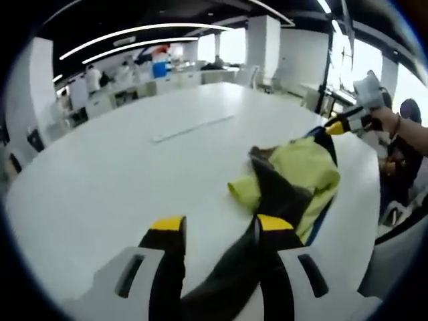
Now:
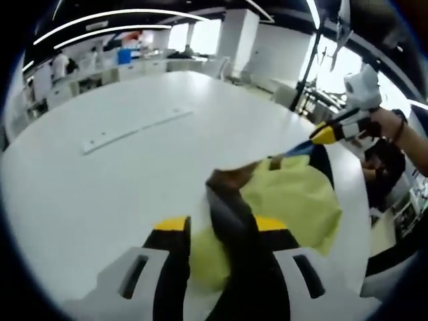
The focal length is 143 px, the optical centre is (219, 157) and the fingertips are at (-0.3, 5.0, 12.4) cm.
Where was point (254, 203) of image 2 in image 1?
[276, 164]
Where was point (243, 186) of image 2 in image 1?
[269, 156]
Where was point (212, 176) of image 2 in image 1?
[252, 151]
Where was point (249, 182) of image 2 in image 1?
[275, 153]
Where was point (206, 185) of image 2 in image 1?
[248, 154]
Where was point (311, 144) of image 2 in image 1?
[318, 129]
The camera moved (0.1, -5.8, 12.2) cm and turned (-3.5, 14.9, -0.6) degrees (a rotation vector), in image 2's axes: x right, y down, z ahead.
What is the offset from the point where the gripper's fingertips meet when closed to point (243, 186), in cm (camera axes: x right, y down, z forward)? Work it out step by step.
In image 1: (269, 156)
Lens distortion: small
Corrected for the turn = (269, 156) rotated by (3.5, -14.9, 0.6) degrees = (230, 148)
Shift in y = 148 − 186 = -38 px
Pixels from centre = 148 − 157 = -9 px
Depth = (focal length × move down − pixels from centre × move ahead) ÷ shift = (143 × (-5.8) − (-9) × 12.2) ÷ (-38) = (-829.4 − (-109.8)) ÷ (-38) = -719.6 ÷ (-38) = 18.9 cm
Right of the camera = (x − centre x) × depth ÷ focal length = (243 − 219) × 18.9 ÷ 143 = 3.2 cm
Down from the camera = (y − centre y) × depth ÷ focal length = (186 − 157) × 18.9 ÷ 143 = 3.8 cm
From the fingertips = (right, down, depth) − fingertips = (3.2, 3.8, 18.9) − (-0.3, 5.0, 12.4) = (3.5, -1.2, 6.5) cm
Between the fingers? no
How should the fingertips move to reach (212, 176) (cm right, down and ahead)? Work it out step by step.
In image 1: (252, 151)
Lens distortion: small
Corrected for the turn = (252, 151) rotated by (3.5, -14.9, 0.6) degrees = (214, 143)
Shift in y = 143 − 176 = -33 px
Pixels from centre = 143 − 157 = -14 px
Depth = (focal length × move down − pixels from centre × move ahead) ÷ shift = (143 × (-5.8) − (-14) × 12.2) ÷ (-33) = (-829.4 − (-170.8)) ÷ (-33) = -658.6 ÷ (-33) = 20.0 cm
Right of the camera = (x − centre x) × depth ÷ focal length = (212 − 219) × 20.0 ÷ 143 = -1.0 cm
Down from the camera = (y − centre y) × depth ÷ focal length = (176 − 157) × 20.0 ÷ 143 = 2.7 cm
From the fingertips = (right, down, depth) − fingertips = (-1.0, 2.7, 20.0) − (-0.3, 5.0, 12.4) = (-0.7, -2.3, 7.6) cm
Between the fingers? no
